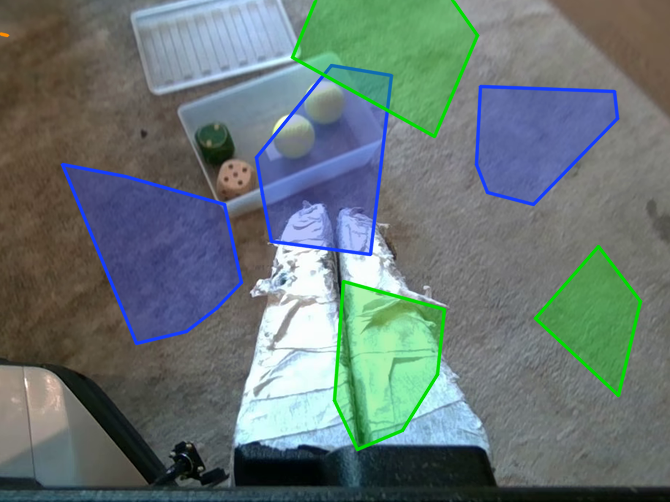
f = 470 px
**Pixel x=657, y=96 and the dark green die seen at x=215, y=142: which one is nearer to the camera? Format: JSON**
{"value": "dark green die seen at x=215, y=142"}

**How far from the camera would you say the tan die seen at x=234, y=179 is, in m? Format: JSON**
{"value_m": 0.681}

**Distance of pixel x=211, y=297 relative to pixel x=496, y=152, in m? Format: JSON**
{"value_m": 0.518}

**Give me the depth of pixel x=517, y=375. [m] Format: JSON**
{"value_m": 0.688}

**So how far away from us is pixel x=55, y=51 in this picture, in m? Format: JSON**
{"value_m": 0.788}

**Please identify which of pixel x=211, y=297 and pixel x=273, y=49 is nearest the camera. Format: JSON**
{"value": "pixel x=211, y=297"}

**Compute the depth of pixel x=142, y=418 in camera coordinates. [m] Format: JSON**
{"value_m": 0.614}

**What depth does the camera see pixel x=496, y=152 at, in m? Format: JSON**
{"value_m": 0.802}

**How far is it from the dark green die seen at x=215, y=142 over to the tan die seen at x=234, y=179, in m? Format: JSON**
{"value_m": 0.068}

